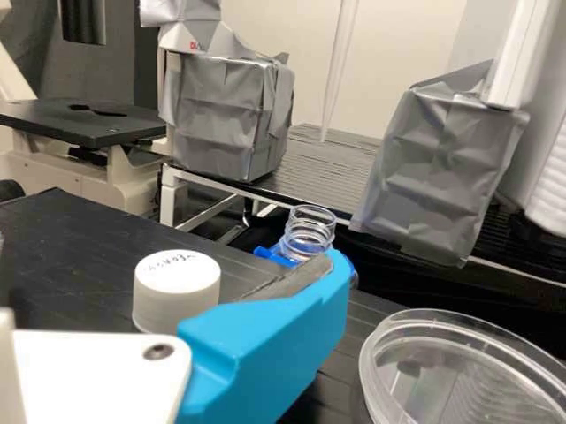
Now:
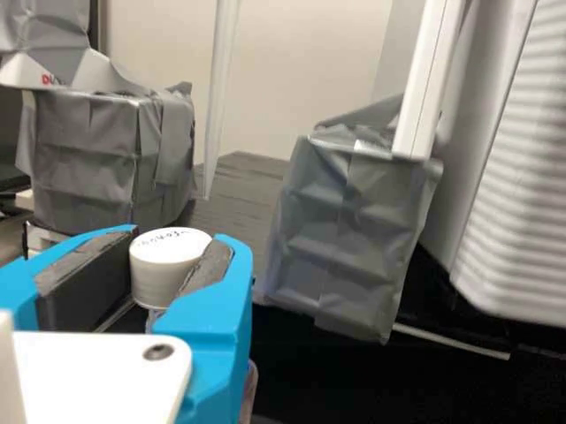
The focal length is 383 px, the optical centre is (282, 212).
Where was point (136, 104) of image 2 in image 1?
[264, 66]
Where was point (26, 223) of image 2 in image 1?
[164, 163]
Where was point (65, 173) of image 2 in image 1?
[200, 123]
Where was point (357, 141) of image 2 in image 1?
[456, 95]
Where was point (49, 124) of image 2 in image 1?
[191, 82]
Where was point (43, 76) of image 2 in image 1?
[191, 42]
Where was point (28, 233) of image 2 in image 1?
[164, 172]
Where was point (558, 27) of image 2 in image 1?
out of view
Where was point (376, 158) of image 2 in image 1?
[472, 108]
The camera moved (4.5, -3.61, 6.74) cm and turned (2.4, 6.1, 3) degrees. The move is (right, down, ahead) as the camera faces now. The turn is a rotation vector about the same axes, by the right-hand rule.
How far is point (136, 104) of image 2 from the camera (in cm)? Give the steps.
Match in image 1: (264, 66)
Lens distortion: small
Without the rotation = (264, 66) rotated by (-2.4, -6.1, -3) degrees = (216, 85)
Disparity in x = 216 - 136 = 80 px
Pixels from centre = 216 - 282 = -66 px
Depth = (focal length * move right - pixels from centre * move ahead) / disparity = (383 * 4.5 - (-66) * 6.74) / 80 = (1723.5 - (-444.84)) / 80 = 2168.34 / 80 = 27.1 cm
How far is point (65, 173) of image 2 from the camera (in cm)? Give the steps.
Match in image 1: (200, 123)
Lens distortion: small
Without the rotation = (200, 123) rotated by (-2.4, -6.1, -3) degrees = (153, 143)
Disparity in x = 153 - 65 = 88 px
Pixels from centre = 153 - 282 = -129 px
Depth = (focal length * move right - pixels from centre * move ahead) / disparity = (383 * 4.5 - (-129) * 6.74) / 88 = (1723.5 - (-869.46)) / 88 = 2592.96 / 88 = 29.5 cm
